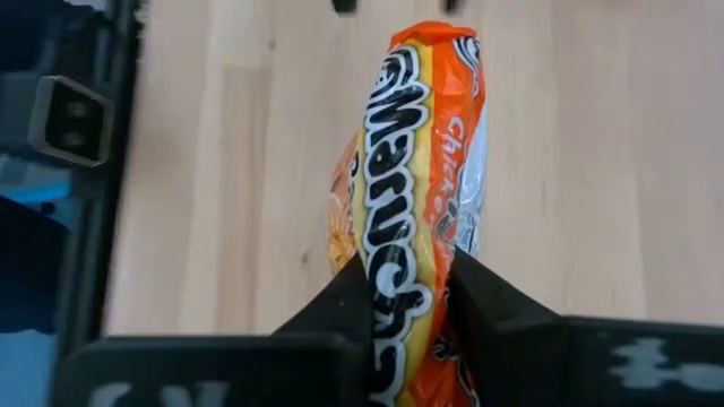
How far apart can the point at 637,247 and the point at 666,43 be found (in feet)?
0.458

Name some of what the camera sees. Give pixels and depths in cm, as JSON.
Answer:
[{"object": "orange noodle packet", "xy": [421, 193], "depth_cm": 7.5}]

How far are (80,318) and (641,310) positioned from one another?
31.7 centimetres

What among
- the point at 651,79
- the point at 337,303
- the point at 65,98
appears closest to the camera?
the point at 337,303

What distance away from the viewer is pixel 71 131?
0.675ft

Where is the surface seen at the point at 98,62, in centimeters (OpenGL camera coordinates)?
(-17.6, 9.4, -24.5)

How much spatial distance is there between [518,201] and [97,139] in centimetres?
25.8

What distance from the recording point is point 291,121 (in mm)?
234

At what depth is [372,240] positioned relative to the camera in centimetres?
7.5

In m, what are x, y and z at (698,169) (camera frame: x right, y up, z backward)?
(0.208, 0.021, -0.225)

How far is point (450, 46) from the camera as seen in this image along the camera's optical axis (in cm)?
9.1

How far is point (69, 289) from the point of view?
0.207 m

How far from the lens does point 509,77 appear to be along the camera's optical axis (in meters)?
0.241

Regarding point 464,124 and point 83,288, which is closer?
point 464,124

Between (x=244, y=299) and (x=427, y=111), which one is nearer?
(x=427, y=111)

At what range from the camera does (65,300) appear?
0.206 meters

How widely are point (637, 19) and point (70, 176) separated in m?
0.373

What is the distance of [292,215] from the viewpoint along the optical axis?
218 mm
